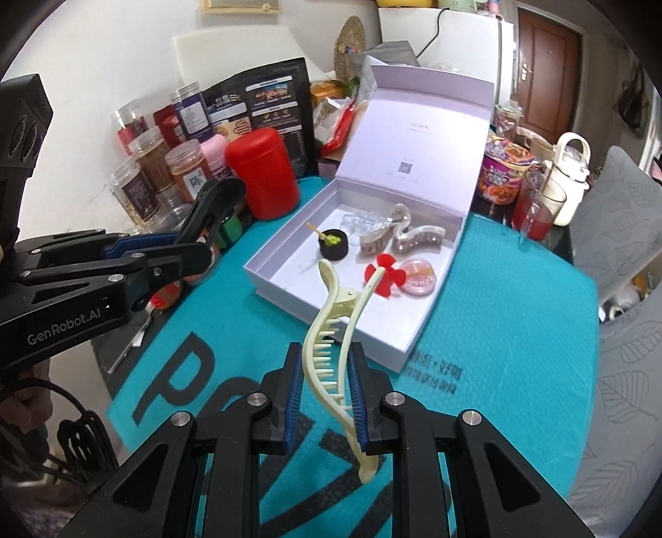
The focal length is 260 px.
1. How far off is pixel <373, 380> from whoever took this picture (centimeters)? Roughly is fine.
I'd estimate 9cm.
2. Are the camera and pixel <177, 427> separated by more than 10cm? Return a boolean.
False
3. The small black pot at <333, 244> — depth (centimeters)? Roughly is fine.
35cm from the camera.
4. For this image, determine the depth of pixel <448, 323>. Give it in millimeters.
It's about 285mm away.
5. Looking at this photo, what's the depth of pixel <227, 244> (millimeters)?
The depth is 426mm.
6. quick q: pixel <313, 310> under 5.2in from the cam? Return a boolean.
False
